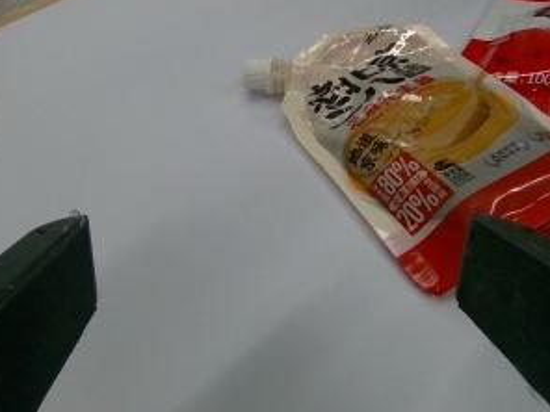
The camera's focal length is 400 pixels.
camera-to-point x=170, y=58 distance:
278 millimeters.
which farther point x=333, y=101 or point x=130, y=386:
Point x=333, y=101.
more distant of point x=238, y=75 / point x=344, y=121:
Point x=238, y=75.
estimated 3D distance, point x=344, y=121 to point x=238, y=75:
87 millimeters.
estimated depth of point x=91, y=4:
347 millimeters.
distance between point x=130, y=386 and point x=91, y=4:
341 millimeters.
distance point x=170, y=58 to point x=333, y=101:
129 millimeters.
